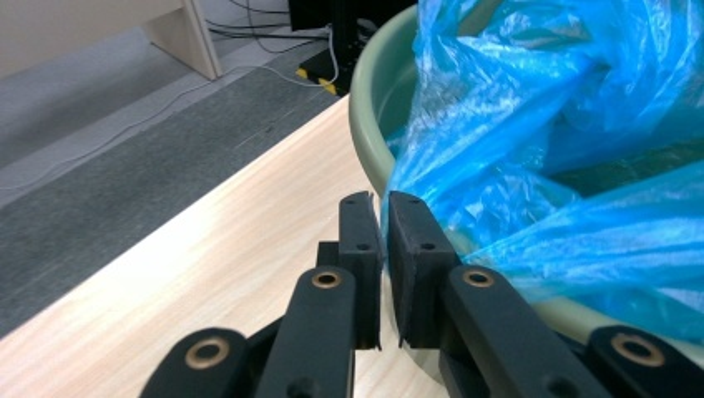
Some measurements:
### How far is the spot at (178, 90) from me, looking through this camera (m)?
Approximately 1.538 m

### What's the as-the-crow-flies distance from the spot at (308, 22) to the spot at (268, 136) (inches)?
Approximately 21.8 in

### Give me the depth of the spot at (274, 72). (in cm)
Approximately 162.0 cm

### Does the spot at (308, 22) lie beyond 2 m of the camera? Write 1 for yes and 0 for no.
0

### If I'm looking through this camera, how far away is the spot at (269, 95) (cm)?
Approximately 151.5 cm

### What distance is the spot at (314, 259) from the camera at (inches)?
Approximately 12.7 in

